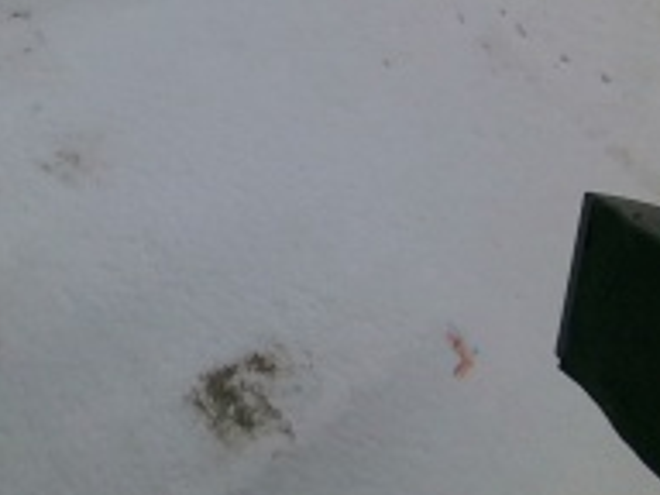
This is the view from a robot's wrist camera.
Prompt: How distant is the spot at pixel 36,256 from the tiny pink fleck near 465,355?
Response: 105 mm.

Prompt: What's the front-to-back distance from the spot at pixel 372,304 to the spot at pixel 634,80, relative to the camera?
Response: 72 mm.

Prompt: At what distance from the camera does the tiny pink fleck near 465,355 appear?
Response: 191 mm.

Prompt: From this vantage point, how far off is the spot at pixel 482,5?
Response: 262 mm.

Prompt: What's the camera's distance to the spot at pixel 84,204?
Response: 179 mm.

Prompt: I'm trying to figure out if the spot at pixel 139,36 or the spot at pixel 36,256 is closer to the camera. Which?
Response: The spot at pixel 36,256.

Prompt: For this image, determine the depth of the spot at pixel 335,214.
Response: 200 mm.

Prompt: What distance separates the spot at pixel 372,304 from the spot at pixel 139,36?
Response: 102 mm.

